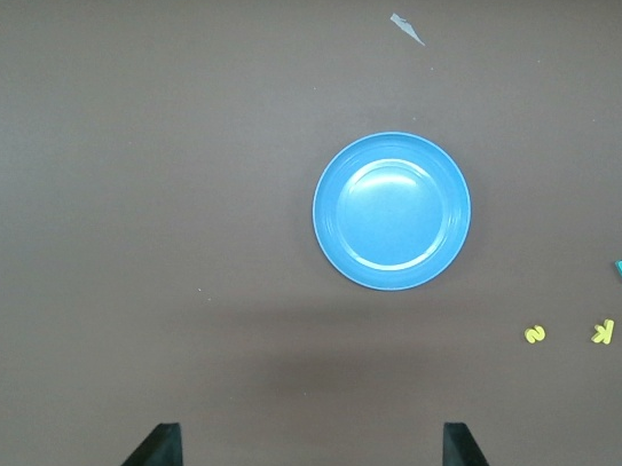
<question>Does aligning the hand with the blue plate at 392,197 involve moving right?
A: No B: Yes</question>
<answer>B: Yes</answer>
<question>how far do the fingers have to go forward to get to the blue plate at 392,197
A: 20.3 centimeters B: 41.7 centimeters</question>
<answer>B: 41.7 centimeters</answer>
